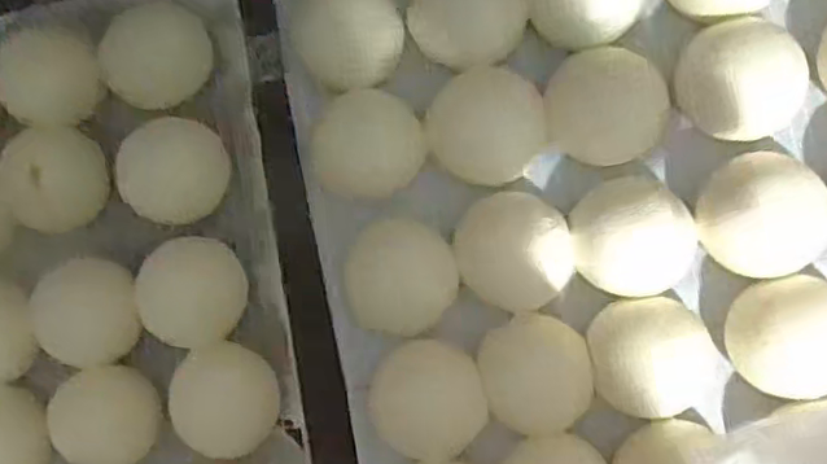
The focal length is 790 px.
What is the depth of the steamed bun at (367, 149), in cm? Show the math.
Opposite edges: (308, 147), (426, 147)
Actual span: about 9.4 cm
Apparent span = 426 - 308 = 118 px
Distance = focal length * actual span / apparent span = 790 * 9.4 / 118 = 62.9 cm
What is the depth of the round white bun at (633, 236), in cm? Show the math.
Opposite edges: (571, 234), (698, 235)
Actual span: about 9.6 cm
Apparent span = sqrt((698 - 571)^2 + (235 - 234)^2) = 127 px
Distance = focal length * actual span / apparent span = 790 * 9.6 / 127 = 59.7 cm
